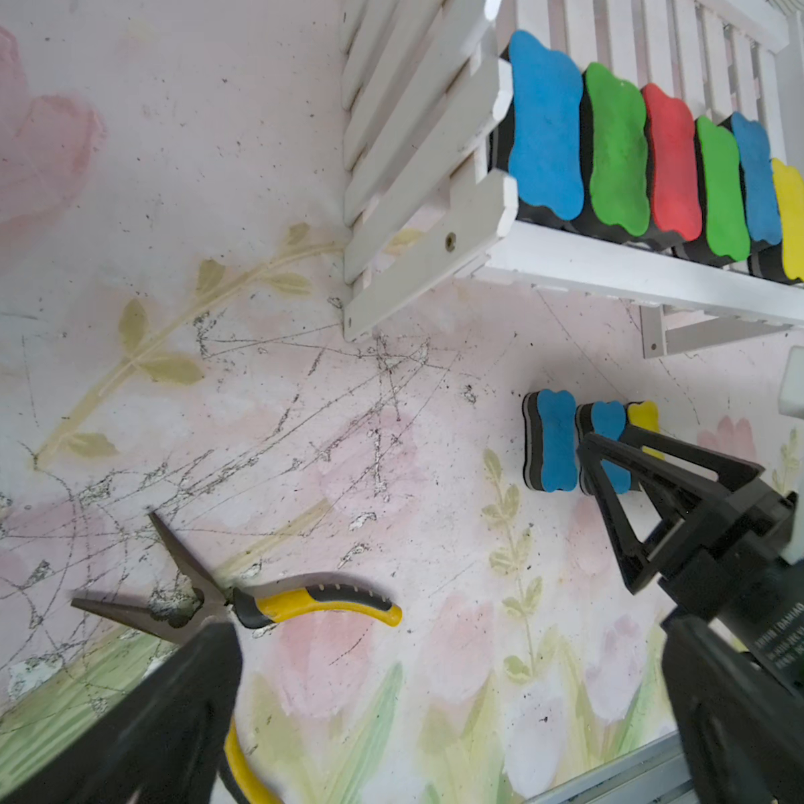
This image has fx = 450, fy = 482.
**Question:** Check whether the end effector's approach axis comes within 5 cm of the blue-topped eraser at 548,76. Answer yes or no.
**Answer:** no

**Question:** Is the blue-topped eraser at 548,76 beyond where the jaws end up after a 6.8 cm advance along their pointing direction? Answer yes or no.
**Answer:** yes

